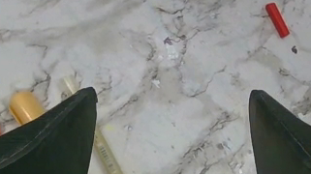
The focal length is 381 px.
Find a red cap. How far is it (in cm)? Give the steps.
Location: (277, 19)
Endpoints: (269, 3), (285, 36)
Span in the image = √((285 - 269)² + (36 - 3)²) = 37 px
True span ≈ 4.2 cm
Distance = focal length · true span / span in the image = 381 · 4.2 / 37 = 43.2 cm
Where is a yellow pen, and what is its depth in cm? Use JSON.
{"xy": [108, 162], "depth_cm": 33.4}
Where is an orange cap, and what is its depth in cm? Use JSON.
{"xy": [25, 105], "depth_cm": 31.0}
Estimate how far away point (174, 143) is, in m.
0.362
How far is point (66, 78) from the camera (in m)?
0.347
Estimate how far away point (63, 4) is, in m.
0.367
